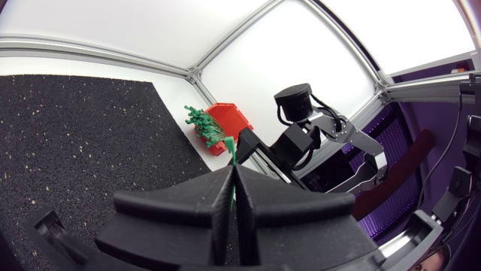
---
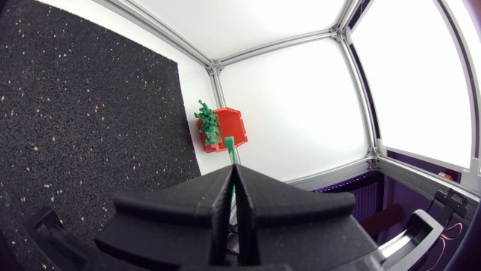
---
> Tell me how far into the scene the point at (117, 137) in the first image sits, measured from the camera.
288 mm
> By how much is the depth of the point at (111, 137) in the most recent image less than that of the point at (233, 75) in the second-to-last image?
600 mm
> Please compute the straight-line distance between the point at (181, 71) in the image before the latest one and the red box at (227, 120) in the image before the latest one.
331 mm
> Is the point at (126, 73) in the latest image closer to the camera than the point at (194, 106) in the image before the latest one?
yes
